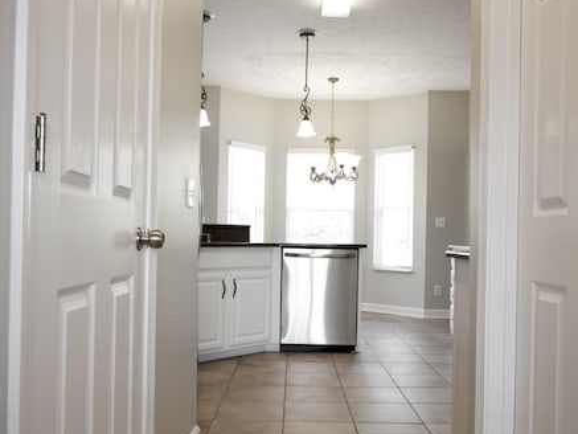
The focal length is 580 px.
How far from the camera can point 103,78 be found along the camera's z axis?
127cm

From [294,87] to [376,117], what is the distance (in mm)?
1213

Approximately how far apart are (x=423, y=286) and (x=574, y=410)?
589 cm

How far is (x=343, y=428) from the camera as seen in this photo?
285 centimetres

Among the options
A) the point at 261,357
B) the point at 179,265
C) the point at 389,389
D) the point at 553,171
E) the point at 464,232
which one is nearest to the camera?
the point at 553,171

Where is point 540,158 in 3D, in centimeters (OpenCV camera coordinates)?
(67, -16, 154)

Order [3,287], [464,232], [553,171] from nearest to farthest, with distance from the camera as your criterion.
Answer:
1. [3,287]
2. [553,171]
3. [464,232]

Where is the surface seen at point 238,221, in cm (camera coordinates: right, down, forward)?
(-65, 6, 743)

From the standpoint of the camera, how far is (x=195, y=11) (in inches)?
97.3

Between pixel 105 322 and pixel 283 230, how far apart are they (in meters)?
6.44

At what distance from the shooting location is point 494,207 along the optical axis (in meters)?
1.68

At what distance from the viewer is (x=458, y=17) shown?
497 cm

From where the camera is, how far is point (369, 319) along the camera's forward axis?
6920mm

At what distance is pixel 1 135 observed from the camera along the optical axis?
825mm

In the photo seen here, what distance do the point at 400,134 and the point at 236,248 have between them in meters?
3.67

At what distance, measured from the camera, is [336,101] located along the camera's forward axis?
779 cm

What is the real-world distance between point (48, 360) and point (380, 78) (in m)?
6.29

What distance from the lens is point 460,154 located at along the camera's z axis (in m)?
7.18

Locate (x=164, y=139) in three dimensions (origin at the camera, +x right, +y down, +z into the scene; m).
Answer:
(-0.41, -0.26, 1.92)

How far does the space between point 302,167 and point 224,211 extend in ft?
4.23

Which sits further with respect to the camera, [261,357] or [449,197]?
[449,197]

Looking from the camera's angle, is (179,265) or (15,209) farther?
(179,265)

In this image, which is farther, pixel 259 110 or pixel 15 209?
pixel 259 110
